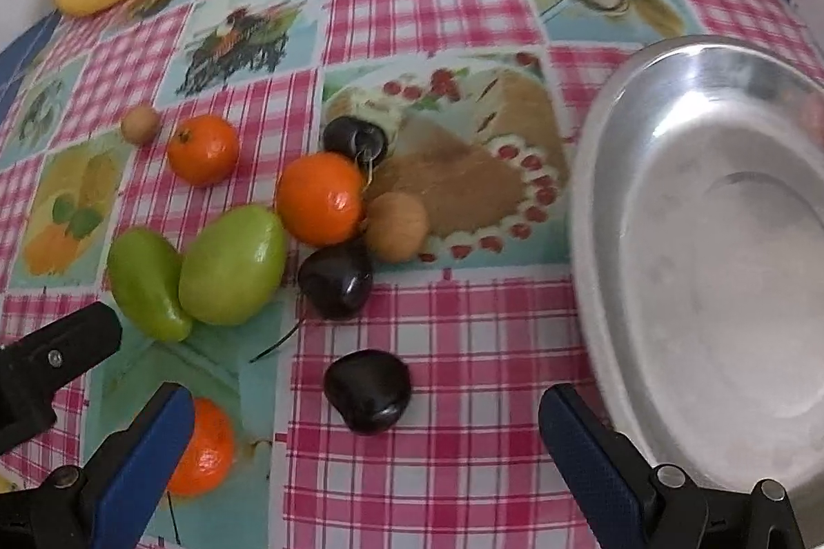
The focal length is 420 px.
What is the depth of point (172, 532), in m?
0.150
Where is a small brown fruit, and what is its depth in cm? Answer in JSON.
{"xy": [397, 225], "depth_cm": 15.1}
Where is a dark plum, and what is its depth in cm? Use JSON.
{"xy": [367, 390], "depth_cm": 13.4}
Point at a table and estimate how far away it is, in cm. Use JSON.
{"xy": [435, 491], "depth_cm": 13.5}
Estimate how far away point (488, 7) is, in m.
0.208
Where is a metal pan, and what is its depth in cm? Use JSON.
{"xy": [593, 179], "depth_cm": 12.8}
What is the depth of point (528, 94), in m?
0.181
